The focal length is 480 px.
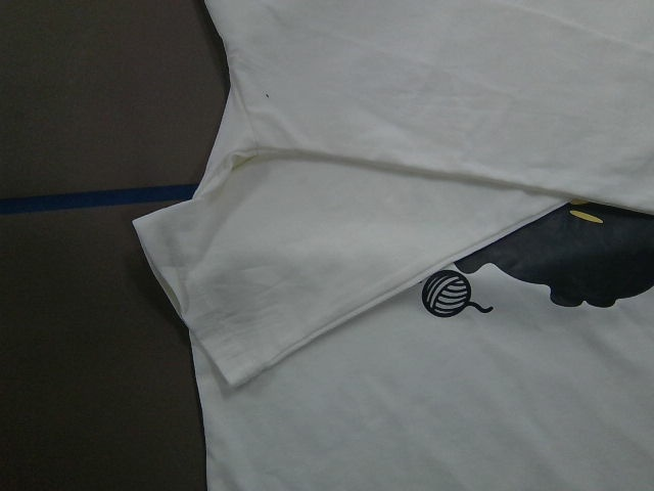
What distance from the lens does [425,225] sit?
31.2 centimetres

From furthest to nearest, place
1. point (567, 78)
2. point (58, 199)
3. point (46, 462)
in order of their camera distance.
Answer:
point (567, 78) > point (58, 199) > point (46, 462)

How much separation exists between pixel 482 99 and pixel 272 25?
0.156m

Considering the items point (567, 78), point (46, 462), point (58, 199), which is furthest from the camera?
point (567, 78)

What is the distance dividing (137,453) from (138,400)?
29 mm

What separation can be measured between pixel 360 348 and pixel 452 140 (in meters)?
0.154

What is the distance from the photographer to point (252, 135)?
0.313 meters

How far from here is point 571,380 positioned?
301 millimetres

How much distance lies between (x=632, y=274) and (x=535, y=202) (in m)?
0.080

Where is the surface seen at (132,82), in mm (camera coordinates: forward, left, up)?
(312, 128, 109)

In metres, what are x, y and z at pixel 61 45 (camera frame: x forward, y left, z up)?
(0.312, 0.175, 0.134)

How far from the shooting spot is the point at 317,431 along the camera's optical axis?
0.928 ft

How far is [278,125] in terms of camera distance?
1.037 feet

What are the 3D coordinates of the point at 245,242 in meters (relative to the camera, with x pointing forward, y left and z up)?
(0.299, 0.051, 0.003)

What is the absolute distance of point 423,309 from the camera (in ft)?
0.991

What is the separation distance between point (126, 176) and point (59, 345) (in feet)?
0.357

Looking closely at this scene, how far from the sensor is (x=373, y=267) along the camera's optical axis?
302 mm

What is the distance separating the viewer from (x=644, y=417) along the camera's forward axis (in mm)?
302

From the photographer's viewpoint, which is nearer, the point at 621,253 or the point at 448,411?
the point at 448,411

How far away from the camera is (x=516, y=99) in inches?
13.25

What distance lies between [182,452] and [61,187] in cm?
17.7

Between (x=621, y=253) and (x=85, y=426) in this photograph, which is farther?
(x=621, y=253)

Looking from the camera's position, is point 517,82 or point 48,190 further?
point 517,82
